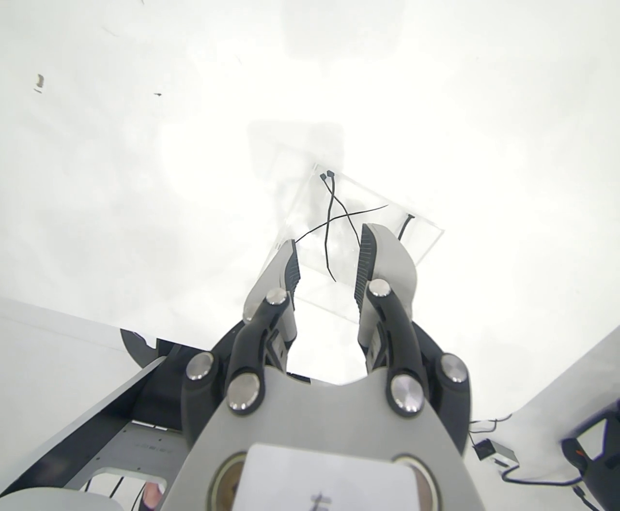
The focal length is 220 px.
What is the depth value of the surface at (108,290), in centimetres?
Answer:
Roughly 20.6 cm from the viewpoint.
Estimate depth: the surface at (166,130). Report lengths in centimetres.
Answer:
Roughly 15.1 cm.
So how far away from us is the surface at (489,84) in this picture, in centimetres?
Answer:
About 13.6 cm.
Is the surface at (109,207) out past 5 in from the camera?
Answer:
yes
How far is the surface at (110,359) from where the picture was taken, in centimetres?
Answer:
The depth is 117.1 cm.
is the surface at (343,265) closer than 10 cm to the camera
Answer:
no
